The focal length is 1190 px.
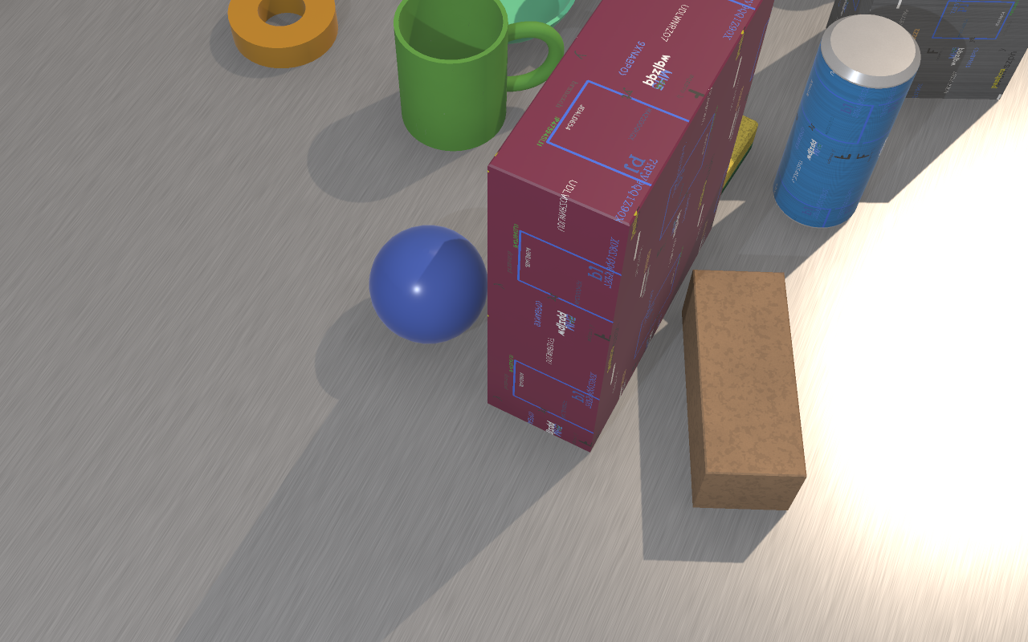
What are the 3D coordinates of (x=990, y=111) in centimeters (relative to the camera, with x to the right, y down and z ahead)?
(31.5, -13.9, 78.7)

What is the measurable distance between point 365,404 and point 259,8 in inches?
11.99

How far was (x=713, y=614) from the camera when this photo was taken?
607 mm

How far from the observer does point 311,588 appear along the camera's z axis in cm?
60.9

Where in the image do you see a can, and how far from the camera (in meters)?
(844, 118), 0.646 meters

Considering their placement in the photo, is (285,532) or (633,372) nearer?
(285,532)

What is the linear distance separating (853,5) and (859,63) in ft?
0.505

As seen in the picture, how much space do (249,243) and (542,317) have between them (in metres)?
0.240

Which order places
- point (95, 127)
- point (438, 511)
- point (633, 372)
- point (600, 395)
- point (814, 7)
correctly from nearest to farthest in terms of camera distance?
point (600, 395), point (438, 511), point (633, 372), point (95, 127), point (814, 7)

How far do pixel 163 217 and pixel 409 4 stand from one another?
0.199 metres

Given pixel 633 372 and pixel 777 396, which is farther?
pixel 633 372

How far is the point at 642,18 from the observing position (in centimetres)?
53.0

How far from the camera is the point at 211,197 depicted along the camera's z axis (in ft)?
2.420

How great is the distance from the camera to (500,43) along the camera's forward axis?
0.703 meters

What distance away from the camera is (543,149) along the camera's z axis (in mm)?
490

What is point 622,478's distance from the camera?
2.115 feet

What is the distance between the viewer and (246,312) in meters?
0.695

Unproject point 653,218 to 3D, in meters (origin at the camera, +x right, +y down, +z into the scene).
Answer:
(0.060, -0.044, 0.515)

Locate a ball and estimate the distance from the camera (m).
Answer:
[428,284], 0.634 m
